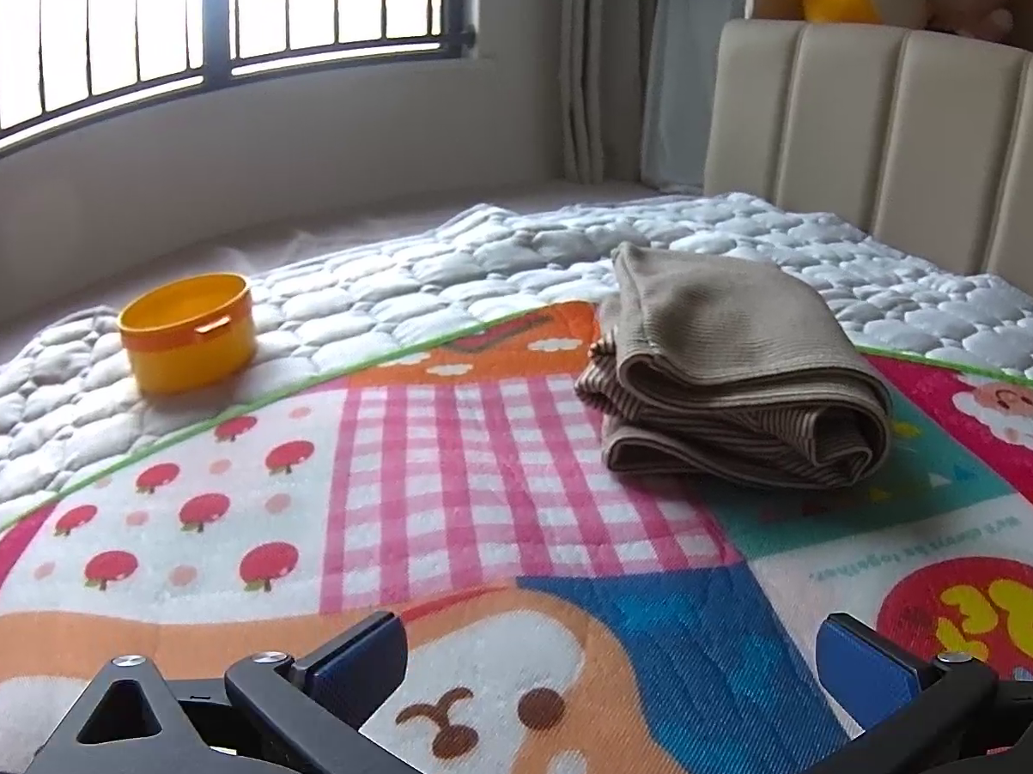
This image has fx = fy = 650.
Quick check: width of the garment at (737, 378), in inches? about 6.3 inches
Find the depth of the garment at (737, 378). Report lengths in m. about 0.319 meters
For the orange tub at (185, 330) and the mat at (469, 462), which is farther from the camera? the orange tub
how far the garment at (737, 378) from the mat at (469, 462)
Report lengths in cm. about 14.6 centimeters
